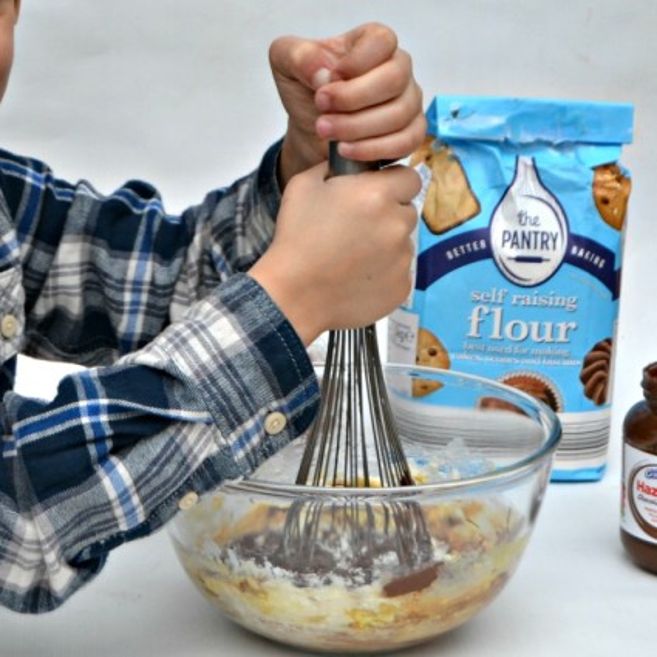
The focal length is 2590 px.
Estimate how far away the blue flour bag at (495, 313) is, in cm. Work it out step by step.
Endpoints: (591, 102), (557, 482)
True span ≈ 20.2 cm
Span in pixels = √((591 − 557)² + (482 − 102)²) = 382 px
Distance = focal length × true span / span in pixels = 2590 × 20.2 / 382 = 137.0 cm
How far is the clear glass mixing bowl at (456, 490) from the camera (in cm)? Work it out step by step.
Endpoints: (234, 623), (555, 413)
True span ≈ 16.9 cm
Span in pixels = √((555 − 234)² + (623 − 413)²) = 384 px
Distance = focal length × true span / span in pixels = 2590 × 16.9 / 384 = 114.0 cm
